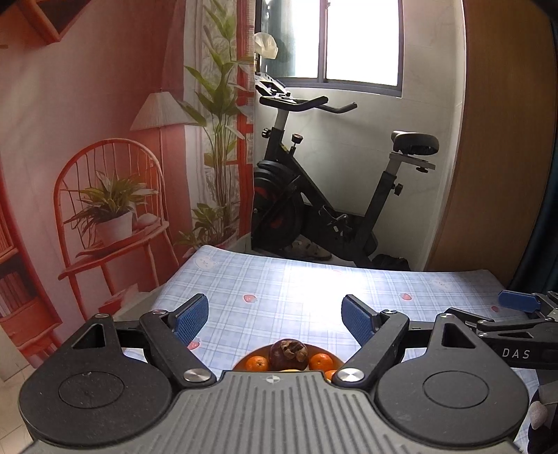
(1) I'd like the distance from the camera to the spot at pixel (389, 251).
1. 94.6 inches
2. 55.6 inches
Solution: 2.
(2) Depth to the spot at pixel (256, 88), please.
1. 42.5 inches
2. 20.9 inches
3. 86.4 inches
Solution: 1.
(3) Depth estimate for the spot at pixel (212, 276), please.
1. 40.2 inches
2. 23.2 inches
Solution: 2.
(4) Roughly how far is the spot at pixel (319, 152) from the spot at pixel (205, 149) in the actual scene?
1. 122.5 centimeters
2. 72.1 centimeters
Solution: 2.
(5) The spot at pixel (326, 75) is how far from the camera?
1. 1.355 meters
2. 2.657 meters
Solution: 1.
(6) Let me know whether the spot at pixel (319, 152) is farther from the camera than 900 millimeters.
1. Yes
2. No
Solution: 1.
